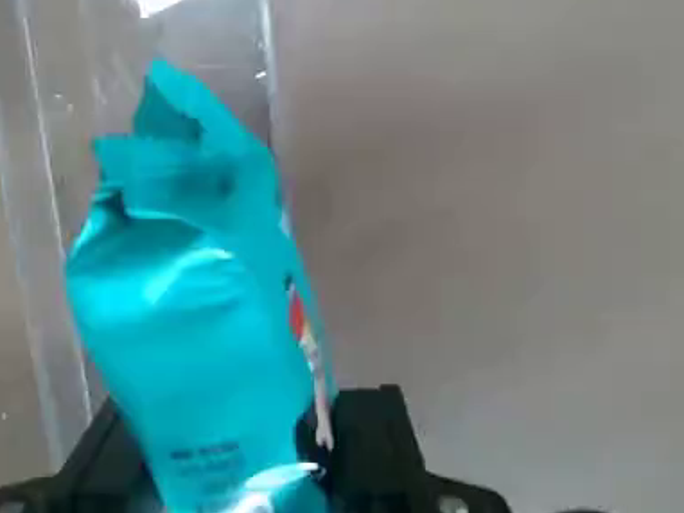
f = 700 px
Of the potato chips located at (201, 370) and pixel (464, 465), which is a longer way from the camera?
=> Probably pixel (464, 465).
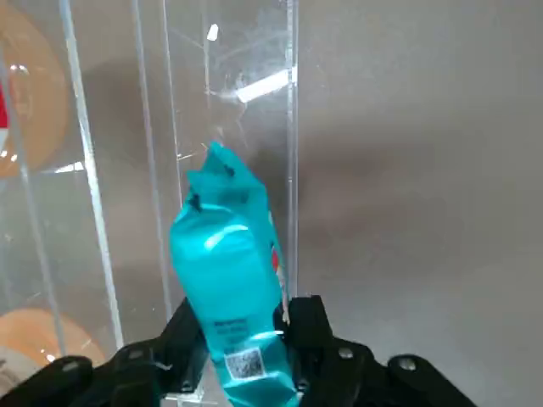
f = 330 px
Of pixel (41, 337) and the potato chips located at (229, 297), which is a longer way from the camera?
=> Probably pixel (41, 337).
